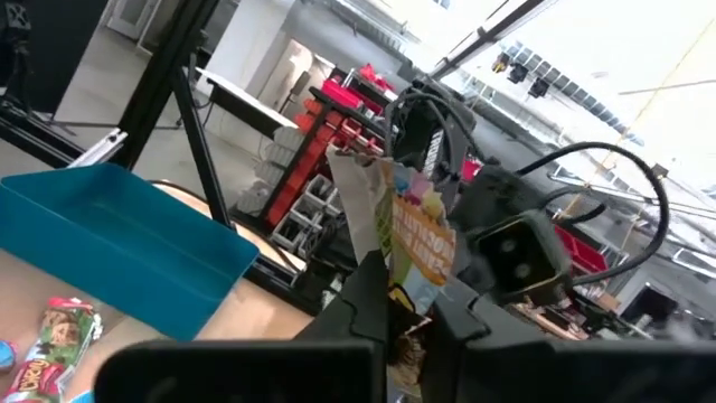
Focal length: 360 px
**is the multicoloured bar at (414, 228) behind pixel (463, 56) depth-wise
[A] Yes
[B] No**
B

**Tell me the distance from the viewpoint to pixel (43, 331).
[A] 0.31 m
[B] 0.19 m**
A

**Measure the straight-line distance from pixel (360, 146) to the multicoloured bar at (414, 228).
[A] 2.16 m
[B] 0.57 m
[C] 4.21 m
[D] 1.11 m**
A

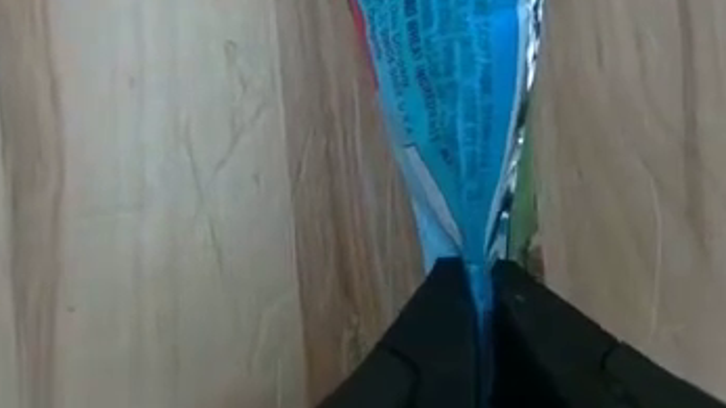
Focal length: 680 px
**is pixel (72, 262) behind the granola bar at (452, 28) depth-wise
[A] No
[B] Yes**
B

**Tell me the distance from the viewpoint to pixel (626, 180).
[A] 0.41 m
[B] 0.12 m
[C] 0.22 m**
B

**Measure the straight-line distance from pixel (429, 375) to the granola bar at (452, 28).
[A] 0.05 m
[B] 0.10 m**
A

